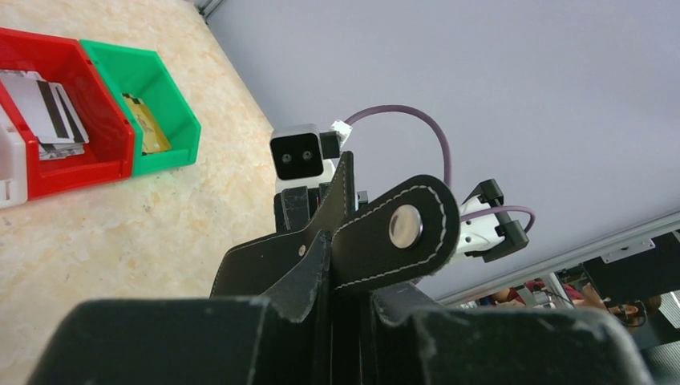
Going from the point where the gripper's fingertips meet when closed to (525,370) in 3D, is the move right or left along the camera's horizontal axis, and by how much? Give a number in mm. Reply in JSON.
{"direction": "right", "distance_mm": 16}

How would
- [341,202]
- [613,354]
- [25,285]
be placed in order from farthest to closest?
[25,285] > [341,202] > [613,354]

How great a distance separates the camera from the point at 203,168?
628mm

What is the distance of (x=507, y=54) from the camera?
75.3 cm

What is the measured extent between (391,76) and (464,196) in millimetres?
348

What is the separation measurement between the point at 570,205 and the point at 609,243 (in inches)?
4.83

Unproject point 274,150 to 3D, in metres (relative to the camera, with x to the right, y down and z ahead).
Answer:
(-0.060, -0.035, 0.291)

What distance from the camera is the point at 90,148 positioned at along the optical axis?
0.46 metres

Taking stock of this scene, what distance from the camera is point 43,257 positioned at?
14.58 inches

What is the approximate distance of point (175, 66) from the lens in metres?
0.70

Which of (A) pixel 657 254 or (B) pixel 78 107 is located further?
(A) pixel 657 254

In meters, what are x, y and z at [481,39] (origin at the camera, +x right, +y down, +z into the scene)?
(0.300, -0.338, 0.761)

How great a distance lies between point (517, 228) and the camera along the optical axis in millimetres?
431

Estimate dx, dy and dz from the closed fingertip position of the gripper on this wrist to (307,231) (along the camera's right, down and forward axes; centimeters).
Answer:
(-2.0, 0.1, 2.8)

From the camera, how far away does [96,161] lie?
0.46m

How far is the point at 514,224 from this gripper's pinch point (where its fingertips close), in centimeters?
35.7

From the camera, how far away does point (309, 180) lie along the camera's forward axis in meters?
0.31

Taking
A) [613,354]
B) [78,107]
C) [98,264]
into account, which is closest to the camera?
[613,354]

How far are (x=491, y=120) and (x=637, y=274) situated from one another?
1.851 feet

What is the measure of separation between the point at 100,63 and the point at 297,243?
45.1 cm

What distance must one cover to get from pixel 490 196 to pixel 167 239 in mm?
455

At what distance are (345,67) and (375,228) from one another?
0.84m

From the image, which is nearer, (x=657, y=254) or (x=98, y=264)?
(x=98, y=264)

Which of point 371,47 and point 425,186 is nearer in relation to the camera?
point 425,186

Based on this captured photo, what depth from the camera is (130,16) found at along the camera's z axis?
656mm

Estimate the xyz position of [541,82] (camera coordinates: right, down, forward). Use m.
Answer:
(0.427, -0.240, 0.748)

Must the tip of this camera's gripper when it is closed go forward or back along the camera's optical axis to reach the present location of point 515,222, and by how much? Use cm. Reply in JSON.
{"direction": "forward", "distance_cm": 28.7}
